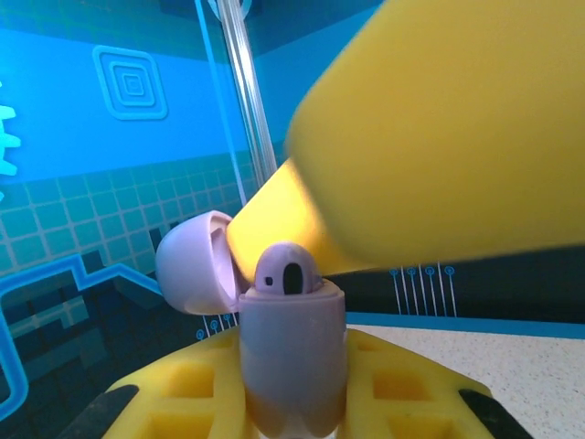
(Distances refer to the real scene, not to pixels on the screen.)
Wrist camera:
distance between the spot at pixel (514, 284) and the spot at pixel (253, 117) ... 62 cm
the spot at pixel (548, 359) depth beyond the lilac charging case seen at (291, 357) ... 45 cm
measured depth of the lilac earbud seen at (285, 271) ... 6 cm
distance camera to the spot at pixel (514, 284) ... 63 cm
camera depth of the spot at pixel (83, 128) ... 51 cm
